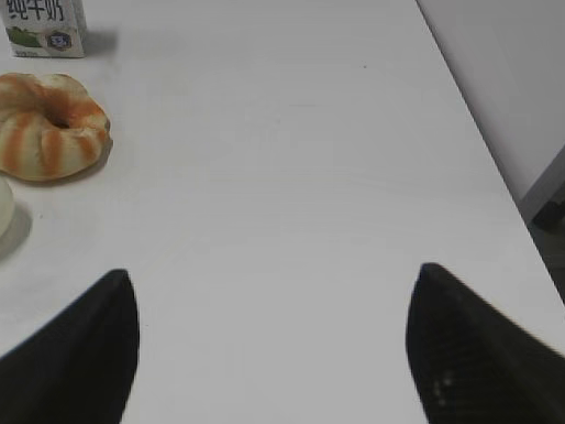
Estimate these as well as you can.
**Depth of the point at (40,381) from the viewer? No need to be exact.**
8 cm

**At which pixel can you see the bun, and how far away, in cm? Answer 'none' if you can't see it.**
(33,126), 41 cm

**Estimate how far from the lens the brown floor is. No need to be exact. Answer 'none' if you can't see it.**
none

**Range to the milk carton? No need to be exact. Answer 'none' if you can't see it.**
48 cm

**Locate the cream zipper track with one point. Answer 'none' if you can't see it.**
none

